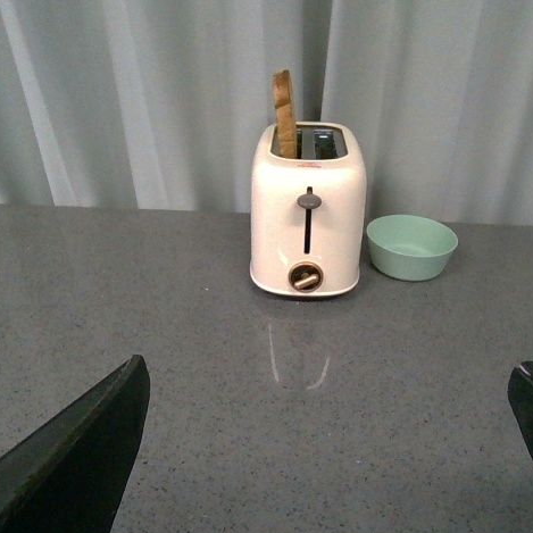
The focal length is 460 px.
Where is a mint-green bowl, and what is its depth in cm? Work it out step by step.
Location: (407, 256)
Edges: (369, 247), (455, 247)
Apparent size = 455 - 369 = 86 px
Actual size ≈ 11.5 cm
Distance = focal length · actual size / apparent size = 460 · 11.5 / 86 = 61.5 cm
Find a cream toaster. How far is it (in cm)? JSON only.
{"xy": [309, 199], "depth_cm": 45.6}
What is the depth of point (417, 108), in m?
0.657
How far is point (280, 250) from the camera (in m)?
0.505
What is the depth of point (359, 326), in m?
0.511
